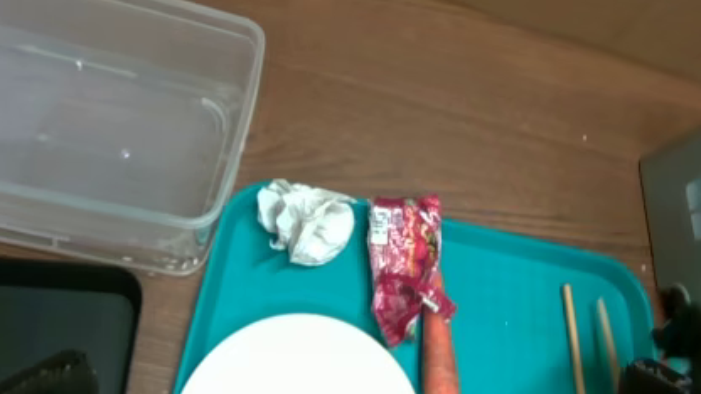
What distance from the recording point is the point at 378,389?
1.399 ft

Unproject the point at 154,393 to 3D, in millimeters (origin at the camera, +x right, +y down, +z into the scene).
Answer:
(-143, 143, 402)

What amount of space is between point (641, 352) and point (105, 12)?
562 mm

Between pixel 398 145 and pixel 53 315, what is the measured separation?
335 millimetres

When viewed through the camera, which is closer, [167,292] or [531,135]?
[167,292]

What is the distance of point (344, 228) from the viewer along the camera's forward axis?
1.494 ft

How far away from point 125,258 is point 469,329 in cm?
29.3

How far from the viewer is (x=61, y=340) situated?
40.3cm

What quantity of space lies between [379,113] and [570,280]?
25.0cm

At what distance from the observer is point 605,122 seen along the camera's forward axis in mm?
637

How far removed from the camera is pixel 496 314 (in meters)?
0.49

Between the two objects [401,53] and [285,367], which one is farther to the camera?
[401,53]

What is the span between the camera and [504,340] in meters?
0.48

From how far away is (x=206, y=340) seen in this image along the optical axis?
1.387ft

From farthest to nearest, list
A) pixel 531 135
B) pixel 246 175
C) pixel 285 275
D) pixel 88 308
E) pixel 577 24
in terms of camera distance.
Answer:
pixel 577 24, pixel 531 135, pixel 246 175, pixel 285 275, pixel 88 308

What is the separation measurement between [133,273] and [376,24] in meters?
0.37

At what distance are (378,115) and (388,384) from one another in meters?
0.27

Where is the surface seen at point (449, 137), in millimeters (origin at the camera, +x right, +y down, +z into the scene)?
(103, -63, 571)

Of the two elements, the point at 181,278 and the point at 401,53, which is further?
the point at 401,53

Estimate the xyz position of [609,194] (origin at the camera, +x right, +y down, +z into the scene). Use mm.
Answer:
(282, -3, 591)

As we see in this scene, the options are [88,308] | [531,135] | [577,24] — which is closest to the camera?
[88,308]

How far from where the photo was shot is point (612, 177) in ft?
1.98

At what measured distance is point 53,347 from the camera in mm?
399
